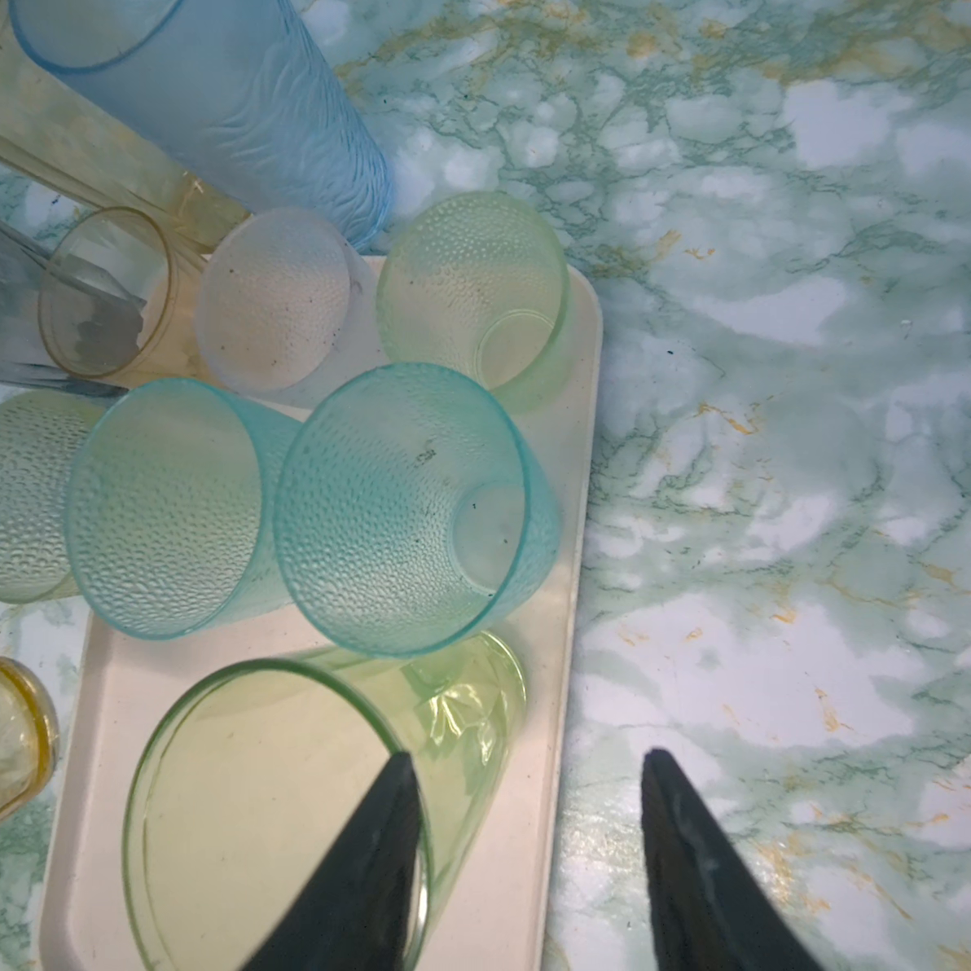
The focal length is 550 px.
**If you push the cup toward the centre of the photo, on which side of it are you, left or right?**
Left.

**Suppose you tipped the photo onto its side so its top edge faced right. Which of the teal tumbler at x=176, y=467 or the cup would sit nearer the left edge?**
The teal tumbler.

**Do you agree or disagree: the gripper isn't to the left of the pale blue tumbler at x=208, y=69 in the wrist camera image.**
Agree.

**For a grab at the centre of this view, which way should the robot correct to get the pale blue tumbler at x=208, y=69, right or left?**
Left.

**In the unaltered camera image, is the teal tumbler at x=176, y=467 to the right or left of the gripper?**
Left.

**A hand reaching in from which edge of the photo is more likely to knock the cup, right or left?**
Left.

